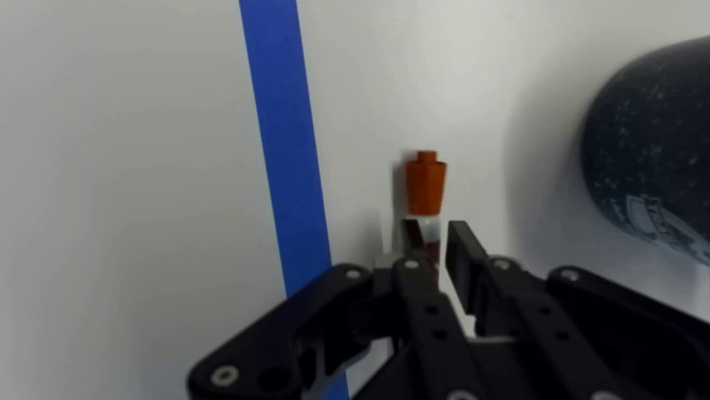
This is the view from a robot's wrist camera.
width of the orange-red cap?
about 17 mm
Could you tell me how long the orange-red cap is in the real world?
about 29 mm
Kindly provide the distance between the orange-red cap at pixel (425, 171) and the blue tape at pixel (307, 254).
about 67 mm
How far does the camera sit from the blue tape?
about 192 mm
